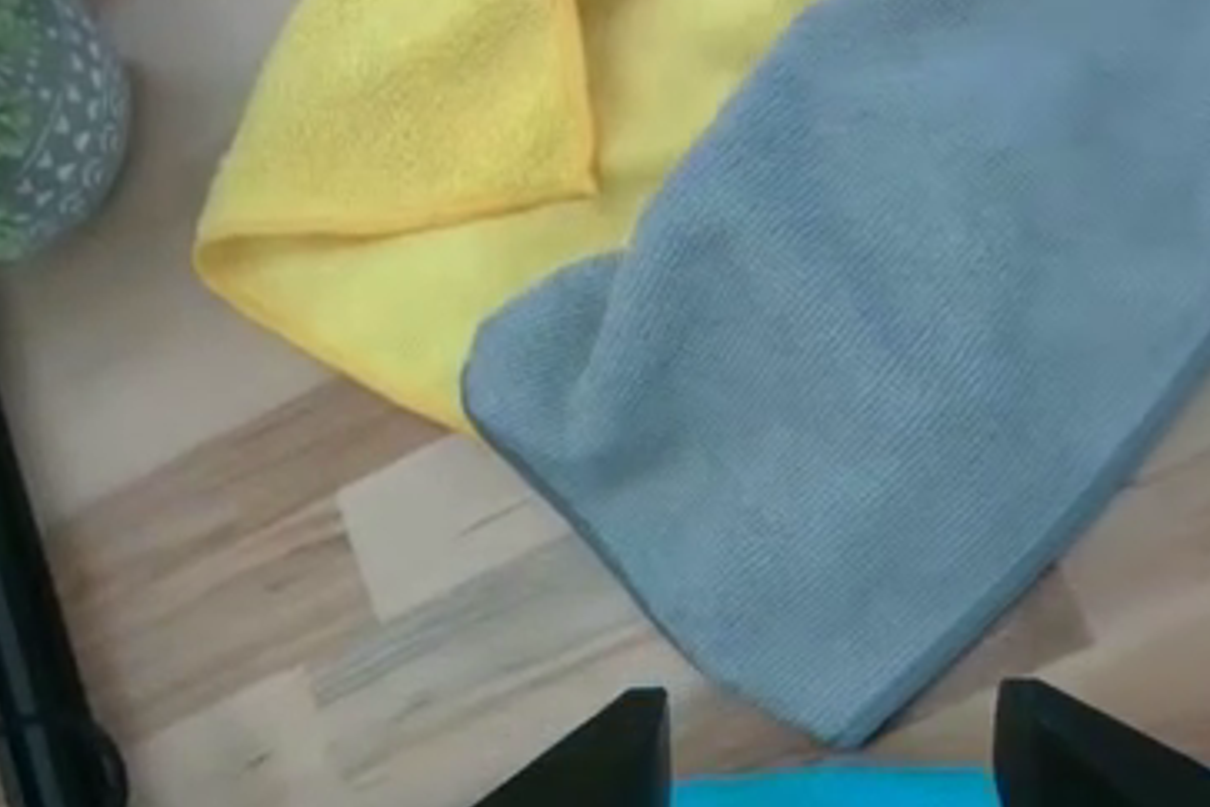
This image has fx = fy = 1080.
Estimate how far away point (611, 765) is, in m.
0.09
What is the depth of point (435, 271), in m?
0.33
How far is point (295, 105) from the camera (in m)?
0.33
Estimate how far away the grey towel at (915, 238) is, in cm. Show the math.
Physical size ≈ 14.0 cm
Edge pixels: (754, 73), (1134, 462)
Size in pixels = √((1134 - 754)² + (462 - 73)²) = 544 px
Distance from the camera = focal length × physical size / size in pixels = 1080 × 14.0 / 544 = 27.8 cm
